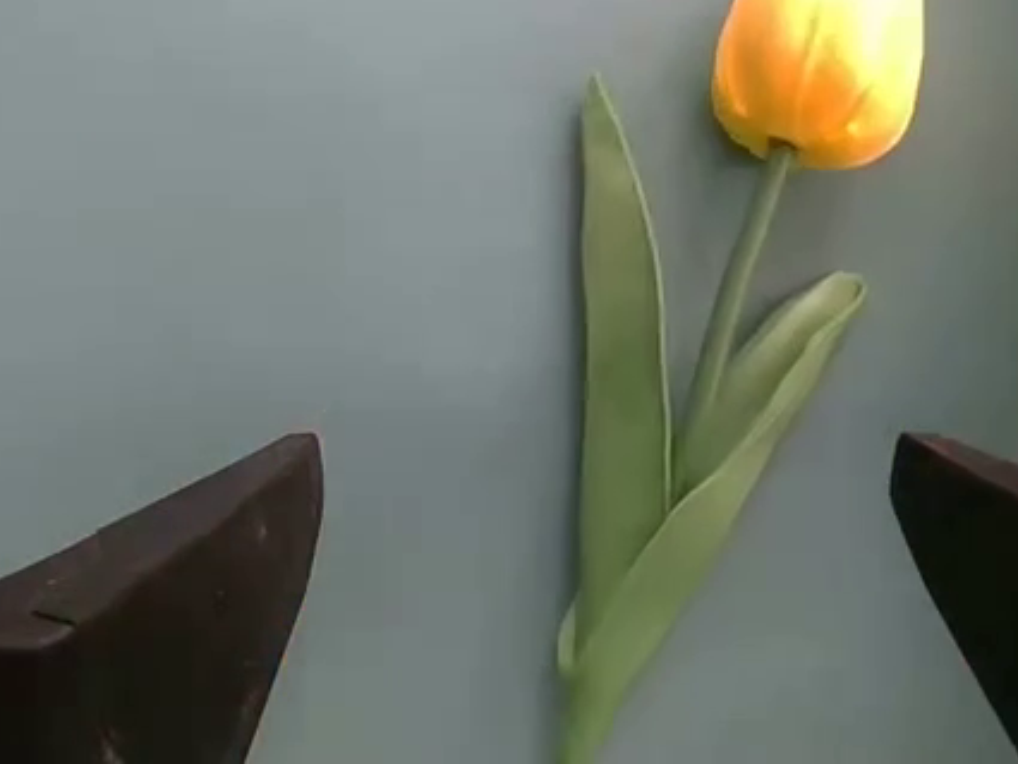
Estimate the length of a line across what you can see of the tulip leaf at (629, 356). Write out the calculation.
True span: about 1.5 cm
Edges: (585, 356), (662, 357)
Span in pixels = sqrt((662 - 585)^2 + (357 - 356)^2) = 77 px
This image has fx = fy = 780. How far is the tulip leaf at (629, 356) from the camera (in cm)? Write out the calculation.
Depth = focal length * true span / span in pixels = 780 * 1.5 / 77 = 15.2 cm
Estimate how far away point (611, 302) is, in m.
0.146
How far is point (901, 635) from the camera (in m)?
0.171
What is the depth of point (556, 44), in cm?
14.8
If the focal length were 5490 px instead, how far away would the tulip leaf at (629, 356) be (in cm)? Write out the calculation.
Depth = focal length * true span / span in pixels = 5490 * 1.5 / 77 = 106.9 cm
